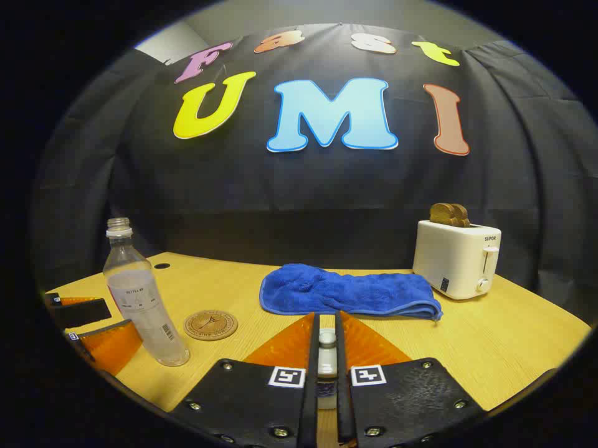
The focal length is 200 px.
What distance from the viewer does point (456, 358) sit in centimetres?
12.6

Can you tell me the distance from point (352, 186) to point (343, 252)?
20.9cm

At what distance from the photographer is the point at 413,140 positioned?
0.472m

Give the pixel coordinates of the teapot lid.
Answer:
(327, 341)

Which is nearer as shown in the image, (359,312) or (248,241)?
(359,312)

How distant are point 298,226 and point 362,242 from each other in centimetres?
18.6

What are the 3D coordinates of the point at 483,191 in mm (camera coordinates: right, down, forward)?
(596, -131, 439)

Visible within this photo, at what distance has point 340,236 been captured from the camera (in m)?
0.538

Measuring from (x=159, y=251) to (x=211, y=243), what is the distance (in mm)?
293

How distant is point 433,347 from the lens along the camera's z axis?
0.539 feet

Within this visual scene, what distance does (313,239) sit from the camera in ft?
1.821

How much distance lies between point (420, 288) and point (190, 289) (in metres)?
0.479

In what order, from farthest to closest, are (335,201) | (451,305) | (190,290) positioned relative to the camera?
(335,201) > (190,290) > (451,305)

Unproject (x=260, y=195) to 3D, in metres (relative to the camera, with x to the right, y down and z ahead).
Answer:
(-0.113, -0.095, 0.571)

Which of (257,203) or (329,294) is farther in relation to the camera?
(257,203)

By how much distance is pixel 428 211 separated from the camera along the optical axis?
1.581ft

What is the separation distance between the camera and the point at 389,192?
500 millimetres

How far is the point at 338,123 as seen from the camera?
50.9 cm
